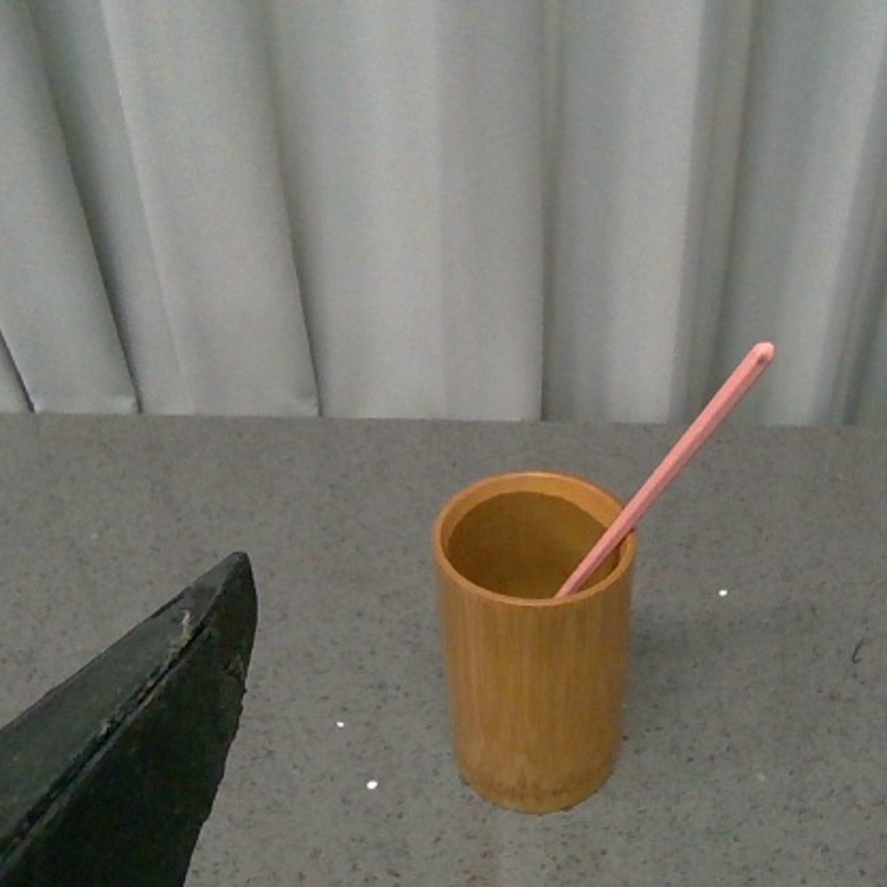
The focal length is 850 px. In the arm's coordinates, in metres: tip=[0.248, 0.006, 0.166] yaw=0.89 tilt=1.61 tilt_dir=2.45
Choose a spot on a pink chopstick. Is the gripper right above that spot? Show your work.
Pink chopstick: pixel (670, 468)
Spot straight below the gripper: below the image
Error right in the image ≈ 0.046 m
Error up in the image ≈ 0.192 m
Image right, in the arm's axes = (cos(yaw), sin(yaw)) = (cos(0.89), sin(0.89)) = (0.629, 0.777)
Image up, in the arm's axes = (-sin(yaw), cos(yaw)) = (-0.777, 0.629)
Move = error right × image right + error up × image up = 0.046 × (0.629, 0.777) + 0.192 × (-0.777, 0.629) = (-0.120, 0.157) m
Goal = tip + move = (0.248, 0.006) + (-0.120, 0.157) = (0.128, 0.163) m
Distance to move = √((-0.120)² + 0.157²) = 0.198 m
Lined up (within 0.02 m)? 0.198 ≥ 0.02, so no
